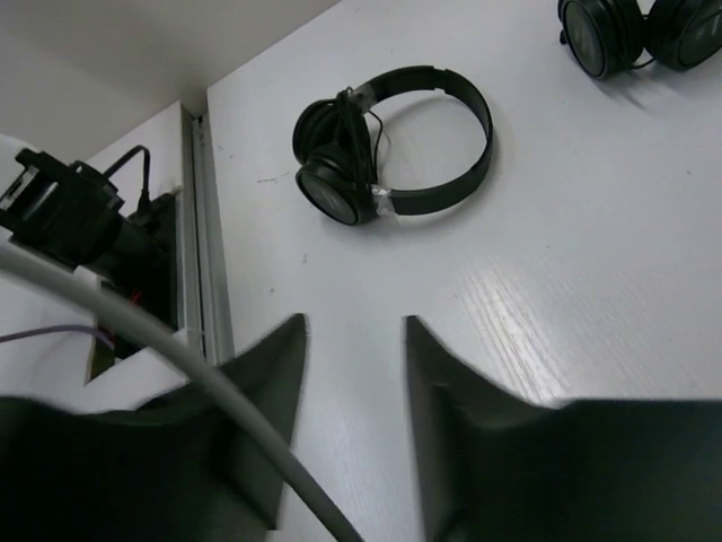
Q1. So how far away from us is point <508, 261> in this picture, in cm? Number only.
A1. 31.1

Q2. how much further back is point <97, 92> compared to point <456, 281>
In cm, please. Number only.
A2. 28.3

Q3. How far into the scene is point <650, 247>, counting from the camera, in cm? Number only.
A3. 27.6

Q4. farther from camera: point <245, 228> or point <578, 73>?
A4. point <245, 228>

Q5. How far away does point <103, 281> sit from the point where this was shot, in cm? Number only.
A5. 49.0

